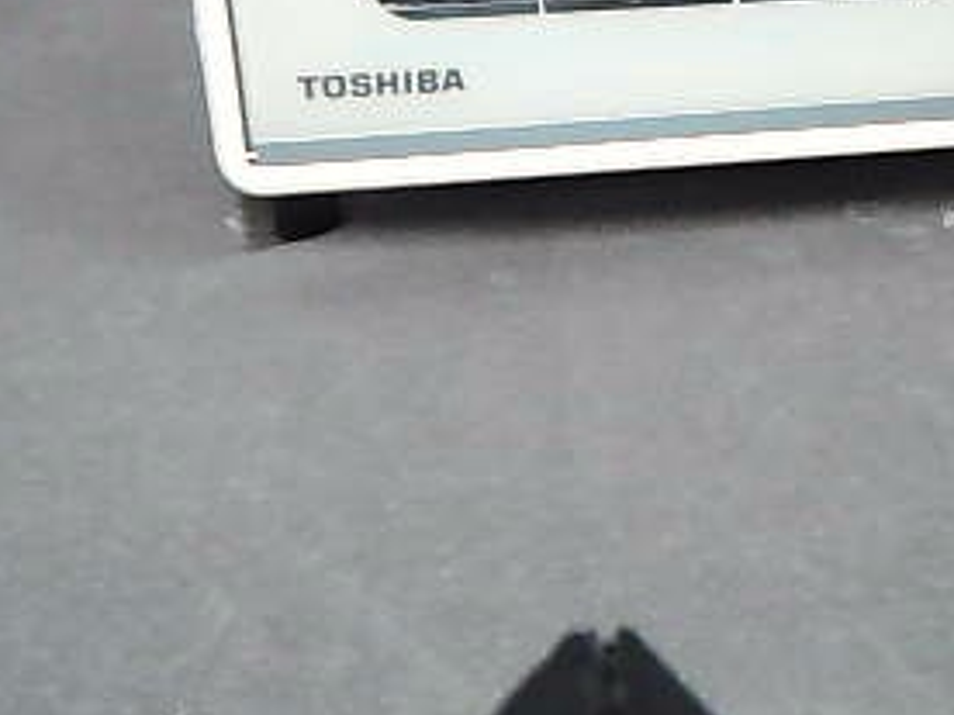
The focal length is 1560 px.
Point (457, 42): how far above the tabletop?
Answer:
Its height is 2.5 inches.
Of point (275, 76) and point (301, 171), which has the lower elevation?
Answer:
It's point (301, 171).
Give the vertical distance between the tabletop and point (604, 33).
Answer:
Its height is 2.5 inches.
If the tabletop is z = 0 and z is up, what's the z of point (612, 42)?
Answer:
Its height is 2.4 inches.
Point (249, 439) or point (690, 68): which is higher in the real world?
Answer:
Point (690, 68) is higher.
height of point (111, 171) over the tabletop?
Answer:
It's 0.0 inches up.
